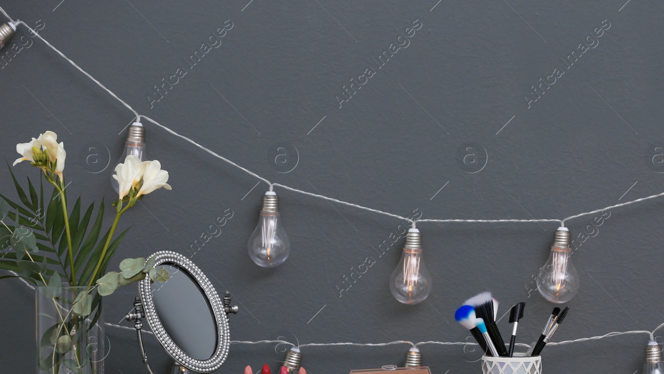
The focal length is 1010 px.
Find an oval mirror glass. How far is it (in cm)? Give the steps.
Pixel: (186, 313)
Endpoints: (163, 264), (207, 359)
Span in pixels = sqrt((207 - 163)**2 + (359 - 264)**2) = 105 px
Actual span ~ 14.0 cm
Distance from the camera = focal length * actual span / span in pixels = 1010 * 14.0 / 105 = 134.7 cm
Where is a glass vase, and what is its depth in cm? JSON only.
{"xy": [70, 366], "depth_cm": 127.8}
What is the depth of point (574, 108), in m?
1.510
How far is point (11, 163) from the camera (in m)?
1.489
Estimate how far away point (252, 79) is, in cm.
150.9
